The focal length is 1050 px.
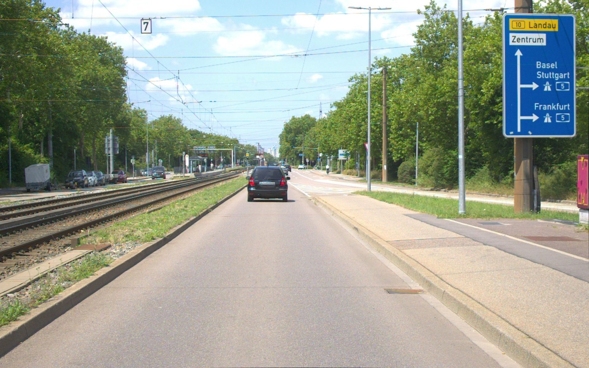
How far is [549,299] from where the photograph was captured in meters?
10.6

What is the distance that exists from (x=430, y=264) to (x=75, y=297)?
5565 mm

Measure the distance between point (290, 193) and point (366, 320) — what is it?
112 feet

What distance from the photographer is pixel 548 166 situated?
67.2 meters

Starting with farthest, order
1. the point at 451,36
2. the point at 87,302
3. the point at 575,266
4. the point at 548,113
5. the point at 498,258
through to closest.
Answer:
the point at 451,36, the point at 548,113, the point at 498,258, the point at 575,266, the point at 87,302

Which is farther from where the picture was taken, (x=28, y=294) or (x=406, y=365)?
(x=28, y=294)

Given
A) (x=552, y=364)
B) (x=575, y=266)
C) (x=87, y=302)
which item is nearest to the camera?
(x=552, y=364)

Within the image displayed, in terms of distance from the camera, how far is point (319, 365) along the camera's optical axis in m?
8.08

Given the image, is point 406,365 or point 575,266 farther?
point 575,266

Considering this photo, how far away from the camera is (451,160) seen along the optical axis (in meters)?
78.8

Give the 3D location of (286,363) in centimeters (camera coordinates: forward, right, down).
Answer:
(800, -4, 139)

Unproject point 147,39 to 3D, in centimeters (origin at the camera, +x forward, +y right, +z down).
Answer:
(2988, -412, -398)

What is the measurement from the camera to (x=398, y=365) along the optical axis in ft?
26.5

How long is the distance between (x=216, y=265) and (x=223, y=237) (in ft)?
21.2

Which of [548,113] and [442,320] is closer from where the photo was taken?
[442,320]

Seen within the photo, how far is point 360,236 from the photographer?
2287 centimetres

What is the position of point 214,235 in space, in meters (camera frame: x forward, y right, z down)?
(23.24, -1.73, 1.20)

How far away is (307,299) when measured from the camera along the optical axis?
12.0 m

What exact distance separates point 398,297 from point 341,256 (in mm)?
5564

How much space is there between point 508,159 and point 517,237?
164 ft

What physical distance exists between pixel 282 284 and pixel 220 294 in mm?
1337

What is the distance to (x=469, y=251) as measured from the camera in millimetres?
16462

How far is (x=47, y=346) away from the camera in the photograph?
28.3ft
